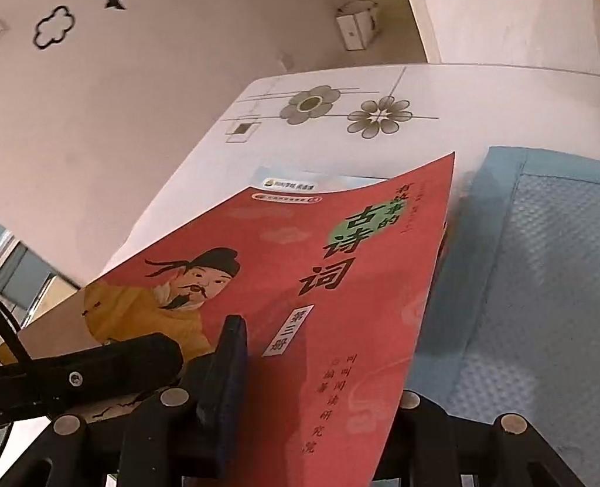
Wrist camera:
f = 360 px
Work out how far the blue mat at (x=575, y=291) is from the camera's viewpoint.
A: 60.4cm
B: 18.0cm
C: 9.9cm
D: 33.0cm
B
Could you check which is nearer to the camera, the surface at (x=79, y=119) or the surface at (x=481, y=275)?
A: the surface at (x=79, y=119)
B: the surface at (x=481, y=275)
B
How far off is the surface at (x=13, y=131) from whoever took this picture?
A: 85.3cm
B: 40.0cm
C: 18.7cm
A
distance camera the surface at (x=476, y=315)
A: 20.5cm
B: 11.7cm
A
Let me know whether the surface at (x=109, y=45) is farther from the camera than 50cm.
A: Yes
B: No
A
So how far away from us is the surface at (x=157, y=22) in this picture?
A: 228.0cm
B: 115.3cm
B
